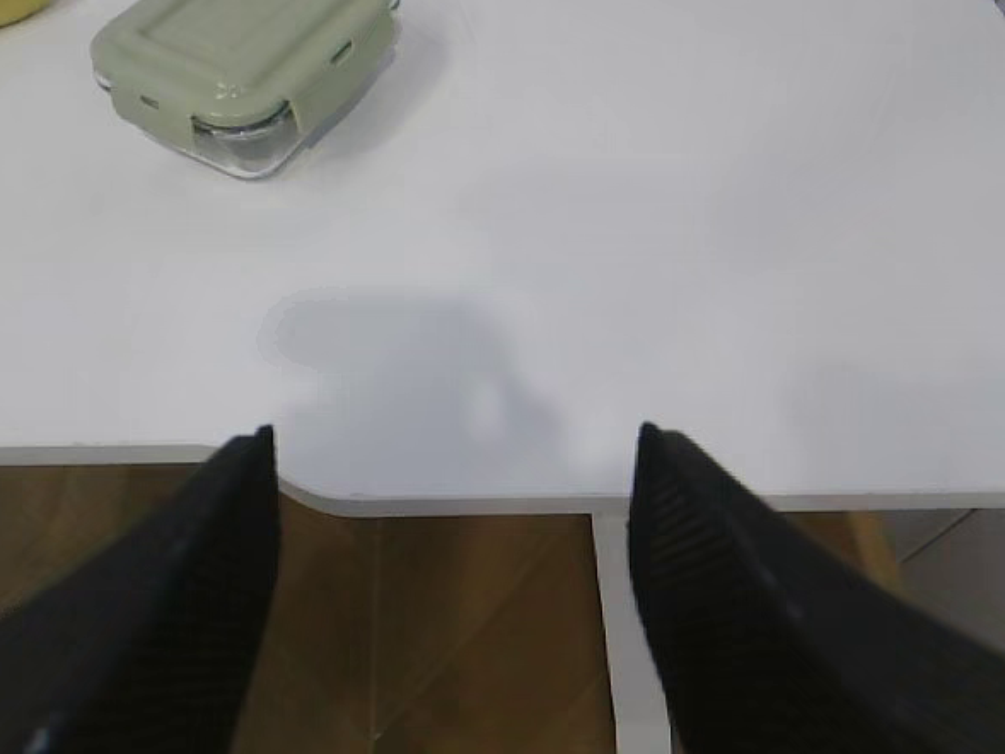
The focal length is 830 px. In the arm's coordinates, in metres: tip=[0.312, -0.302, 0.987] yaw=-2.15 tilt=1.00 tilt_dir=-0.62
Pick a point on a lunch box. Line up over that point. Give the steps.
Lunch box: pixel (243, 50)
Going straight down, the gripper lands at: (412, 699)
Error right in the image ≈ -0.081 m
Error up in the image ≈ 0.265 m
Image right, in the arm's axes = (cos(yaw), sin(yaw)) = (cos(-2.15), sin(-2.15)) = (-0.547, -0.837)
Image up, in the arm's axes = (-sin(yaw), cos(yaw)) = (0.837, -0.547)
Move = error right × image right + error up × image up = -0.081 × (-0.547, -0.837) + 0.265 × (0.837, -0.547) = (0.266, -0.077) m
New position = tip + move = (0.312, -0.302) + (0.266, -0.077) = (0.578, -0.379) m
Length of the move = √(0.266² + (-0.077)²) = 0.277 m
Lined up to begin with (within 0.02 m)? 0.277 ≥ 0.02, so no
